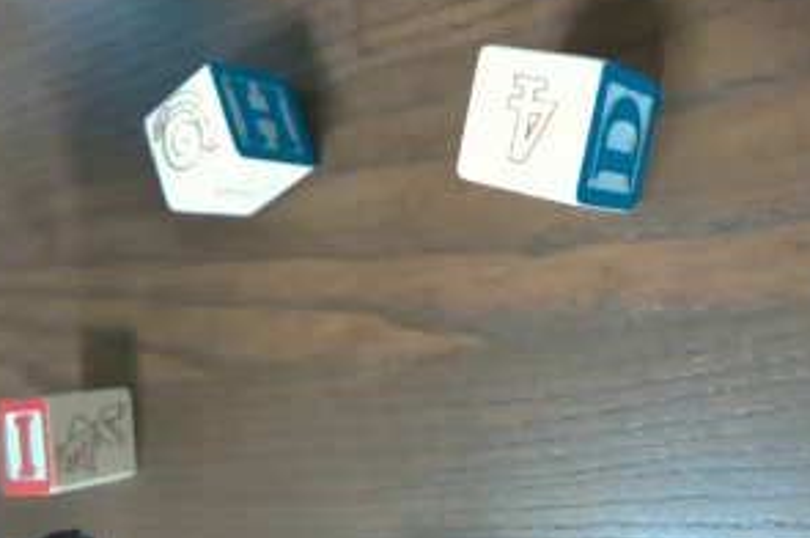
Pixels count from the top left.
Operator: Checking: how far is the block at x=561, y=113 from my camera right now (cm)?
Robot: Looks like 18.1 centimeters.
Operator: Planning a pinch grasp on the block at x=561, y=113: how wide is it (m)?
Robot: 0.029 meters, roughly.
